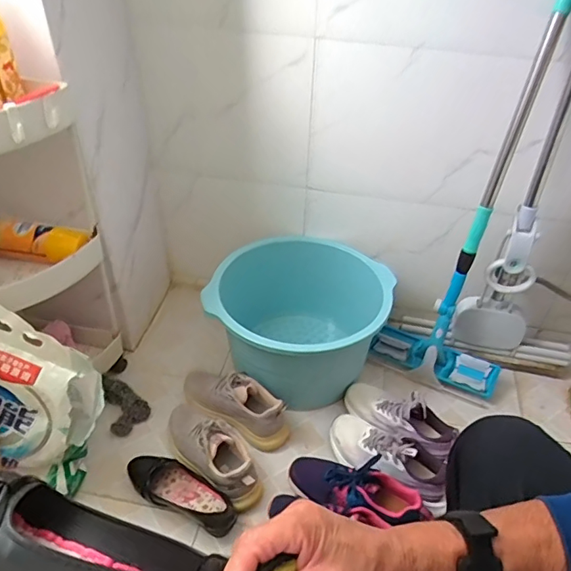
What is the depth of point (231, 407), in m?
0.99
